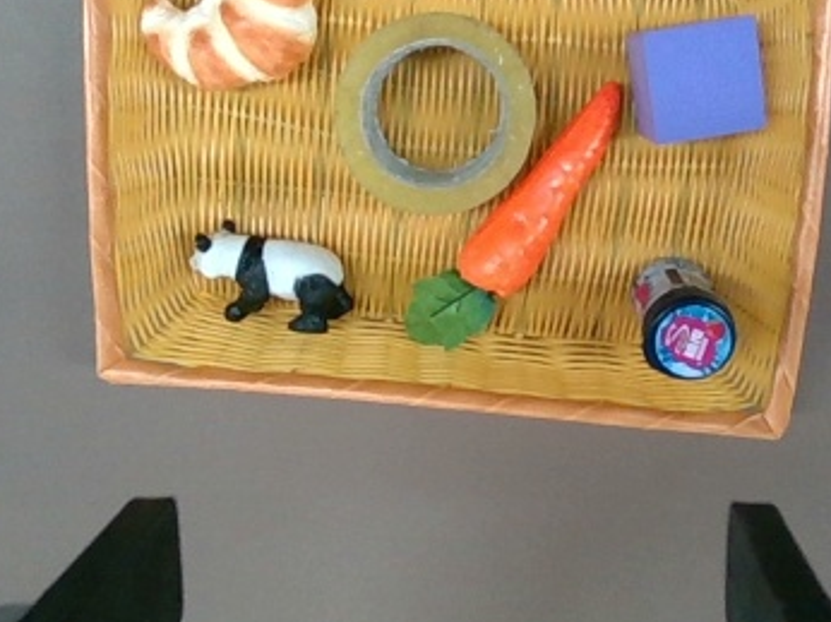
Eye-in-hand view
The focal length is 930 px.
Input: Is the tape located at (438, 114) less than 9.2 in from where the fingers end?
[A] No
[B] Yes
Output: [A] No
